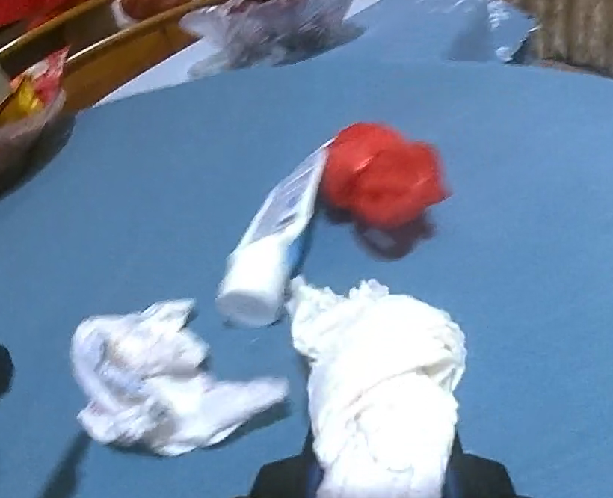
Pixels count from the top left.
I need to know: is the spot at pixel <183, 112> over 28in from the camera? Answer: Nope
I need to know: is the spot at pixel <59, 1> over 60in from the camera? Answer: Nope
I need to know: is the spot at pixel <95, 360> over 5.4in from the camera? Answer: Yep
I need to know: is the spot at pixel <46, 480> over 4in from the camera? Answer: Yep
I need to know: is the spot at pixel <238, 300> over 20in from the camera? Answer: Nope
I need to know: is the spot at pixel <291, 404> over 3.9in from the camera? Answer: Yep
